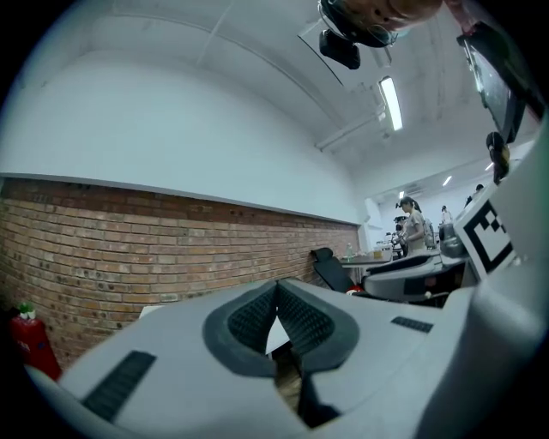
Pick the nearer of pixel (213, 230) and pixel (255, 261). pixel (213, 230)
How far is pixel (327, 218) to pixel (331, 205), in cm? 28 centimeters
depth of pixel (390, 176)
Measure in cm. 243 centimeters
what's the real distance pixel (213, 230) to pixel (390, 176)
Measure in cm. 376 centimeters
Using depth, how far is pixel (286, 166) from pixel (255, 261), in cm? 102 centimeters
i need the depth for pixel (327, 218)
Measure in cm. 172 centimeters
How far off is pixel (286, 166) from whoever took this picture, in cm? 135 centimeters
